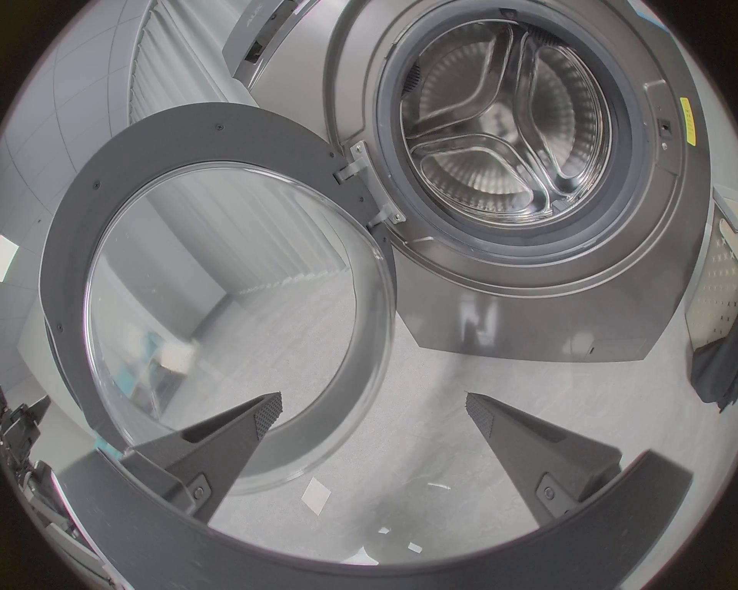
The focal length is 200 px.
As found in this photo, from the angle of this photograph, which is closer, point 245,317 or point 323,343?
point 323,343

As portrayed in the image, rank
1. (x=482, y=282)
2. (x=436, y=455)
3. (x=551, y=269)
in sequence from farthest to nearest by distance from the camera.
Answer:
(x=436, y=455) > (x=482, y=282) > (x=551, y=269)

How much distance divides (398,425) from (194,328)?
3613mm

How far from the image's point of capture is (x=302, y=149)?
184 millimetres

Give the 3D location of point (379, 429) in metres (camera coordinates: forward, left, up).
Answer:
(0.460, -0.026, -0.350)

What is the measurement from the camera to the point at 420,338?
517mm

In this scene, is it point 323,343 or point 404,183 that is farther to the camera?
point 323,343

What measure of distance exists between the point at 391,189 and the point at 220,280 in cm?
337.4

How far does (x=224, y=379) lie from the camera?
1124mm

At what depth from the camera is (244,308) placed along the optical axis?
2.059 m

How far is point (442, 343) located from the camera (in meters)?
0.479

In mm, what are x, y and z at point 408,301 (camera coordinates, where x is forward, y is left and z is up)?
(419, -81, -14)

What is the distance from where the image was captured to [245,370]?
105.8cm

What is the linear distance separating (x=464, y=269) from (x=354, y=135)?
250 mm

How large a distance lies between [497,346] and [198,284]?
378.8 cm

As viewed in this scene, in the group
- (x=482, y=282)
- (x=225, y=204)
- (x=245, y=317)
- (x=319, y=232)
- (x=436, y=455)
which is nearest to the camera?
(x=482, y=282)

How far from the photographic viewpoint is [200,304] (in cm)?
266.0

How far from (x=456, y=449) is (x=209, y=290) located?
3.754m

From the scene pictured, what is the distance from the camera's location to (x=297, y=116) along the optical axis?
0.214 m

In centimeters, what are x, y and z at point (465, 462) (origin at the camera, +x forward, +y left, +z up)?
(30.9, -19.6, -34.4)

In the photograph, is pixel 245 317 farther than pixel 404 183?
Yes

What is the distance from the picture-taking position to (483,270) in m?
0.276

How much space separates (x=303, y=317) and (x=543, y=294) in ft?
3.642
